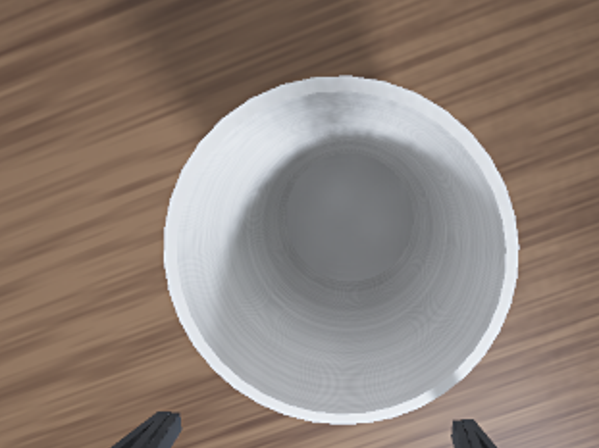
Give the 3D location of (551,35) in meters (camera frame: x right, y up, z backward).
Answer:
(0.100, 0.071, -0.194)

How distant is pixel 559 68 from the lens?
195 millimetres

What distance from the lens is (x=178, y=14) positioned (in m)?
0.212

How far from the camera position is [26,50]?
221mm

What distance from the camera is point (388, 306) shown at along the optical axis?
17.7cm

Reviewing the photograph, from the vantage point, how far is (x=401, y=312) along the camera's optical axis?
167 millimetres

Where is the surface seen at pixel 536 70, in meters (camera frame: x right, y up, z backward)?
(0.096, 0.059, -0.196)

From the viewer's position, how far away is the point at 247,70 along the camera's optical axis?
21.1cm

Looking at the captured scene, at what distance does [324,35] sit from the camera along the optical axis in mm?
206

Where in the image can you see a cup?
(341, 250)

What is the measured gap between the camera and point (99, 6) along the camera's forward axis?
0.215 meters
